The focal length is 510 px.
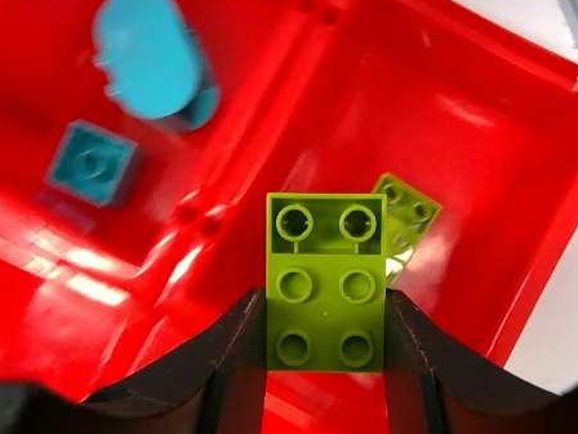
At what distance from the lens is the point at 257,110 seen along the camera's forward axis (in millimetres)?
185

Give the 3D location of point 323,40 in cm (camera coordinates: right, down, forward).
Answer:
(1.3, -6.4, 18.6)

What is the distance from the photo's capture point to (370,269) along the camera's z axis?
0.424 ft

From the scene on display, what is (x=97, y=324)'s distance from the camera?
258 millimetres

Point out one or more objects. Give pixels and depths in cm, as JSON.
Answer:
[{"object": "small cyan square", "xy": [90, 163], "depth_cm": 24.4}, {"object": "red tray", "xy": [484, 141], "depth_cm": 24.9}, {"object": "lime brick", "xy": [325, 277], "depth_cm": 12.9}]

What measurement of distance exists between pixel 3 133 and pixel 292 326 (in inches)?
6.76

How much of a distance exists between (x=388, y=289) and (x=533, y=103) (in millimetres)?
143

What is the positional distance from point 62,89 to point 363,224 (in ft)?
0.605

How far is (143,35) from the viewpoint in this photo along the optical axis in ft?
0.772

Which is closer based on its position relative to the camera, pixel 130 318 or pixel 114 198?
pixel 130 318

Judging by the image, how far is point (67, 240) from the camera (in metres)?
0.186

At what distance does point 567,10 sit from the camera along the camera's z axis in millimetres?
262

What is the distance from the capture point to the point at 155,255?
0.184 metres

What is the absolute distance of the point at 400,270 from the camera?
0.240m

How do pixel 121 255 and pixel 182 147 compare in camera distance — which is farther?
pixel 182 147

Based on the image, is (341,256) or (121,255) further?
(121,255)

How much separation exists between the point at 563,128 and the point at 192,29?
0.616ft

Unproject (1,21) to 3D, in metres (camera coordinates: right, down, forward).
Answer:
(-0.112, -0.076, 0.207)
